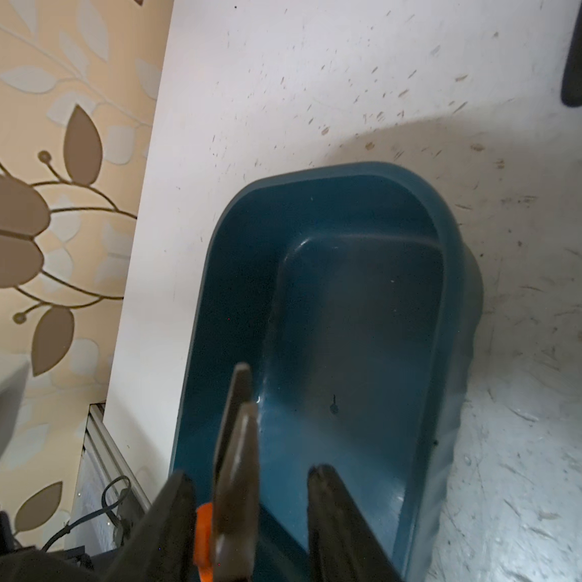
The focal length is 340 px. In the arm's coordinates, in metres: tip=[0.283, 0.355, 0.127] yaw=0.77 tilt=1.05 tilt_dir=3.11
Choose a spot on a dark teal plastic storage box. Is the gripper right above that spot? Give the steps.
Dark teal plastic storage box: pixel (236, 316)
Going straight down, the gripper lands at: (263, 494)
Gap right in the picture ≈ -0.132 m
Gap up in the picture ≈ 0.072 m
Picture right, in the arm's axes = (cos(yaw), sin(yaw)) = (cos(0.77), sin(0.77)) = (0.718, 0.696)
Picture up, in the arm's axes = (-sin(yaw), cos(yaw)) = (-0.696, 0.718)
Move = gap right · picture right + gap up · picture up = -0.132 · (0.718, 0.696) + 0.072 · (-0.696, 0.718) = (-0.145, -0.040) m
New position = tip + move = (0.283, 0.355) + (-0.145, -0.040) = (0.138, 0.315) m
Length of the move = √((-0.145)² + (-0.040)²) = 0.150 m
Lined up (within 0.02 m)? 0.150 ≥ 0.02, so no
